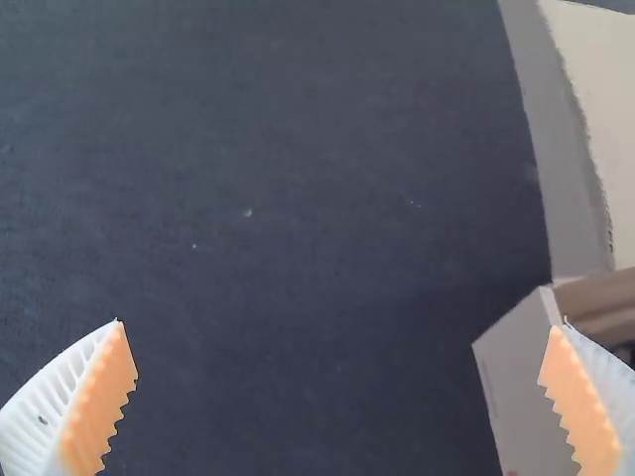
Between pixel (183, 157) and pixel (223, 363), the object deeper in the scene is pixel (183, 157).
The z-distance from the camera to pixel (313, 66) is 35.9 centimeters.
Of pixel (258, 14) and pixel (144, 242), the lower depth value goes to pixel (144, 242).
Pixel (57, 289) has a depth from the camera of 26.9 centimeters.
